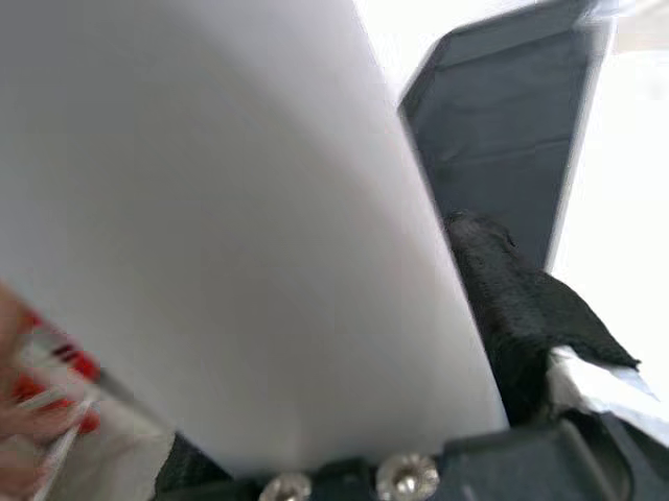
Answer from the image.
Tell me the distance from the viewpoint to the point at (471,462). 0.060 metres
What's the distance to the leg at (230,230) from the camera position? 0.059 metres
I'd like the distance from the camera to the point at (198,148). 0.055 metres
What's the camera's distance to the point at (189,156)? 0.055 metres
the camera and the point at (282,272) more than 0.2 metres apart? No
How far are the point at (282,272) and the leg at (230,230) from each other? 0.010 metres
